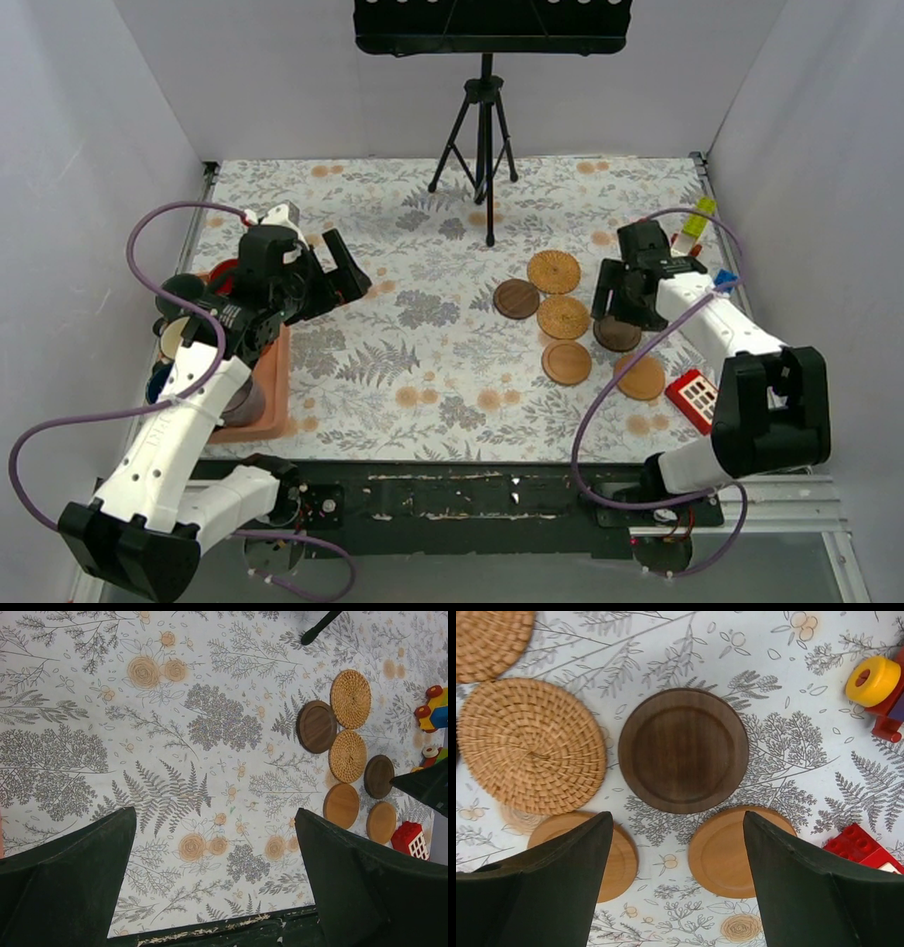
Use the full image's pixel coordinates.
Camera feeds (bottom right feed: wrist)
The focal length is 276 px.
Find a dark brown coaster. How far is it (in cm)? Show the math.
Position in the image: (683, 749)
Edge pixels: (618, 751), (748, 751)
Apparent size = 748 - 618 = 130 px
Actual size ≈ 8.9 cm
Depth = focal length * actual size / apparent size = 276 * 8.9 / 130 = 18.9 cm
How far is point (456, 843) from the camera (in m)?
0.222
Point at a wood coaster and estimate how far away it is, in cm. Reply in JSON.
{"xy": [729, 853], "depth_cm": 22.4}
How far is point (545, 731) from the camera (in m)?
0.180
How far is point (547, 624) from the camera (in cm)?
16.1
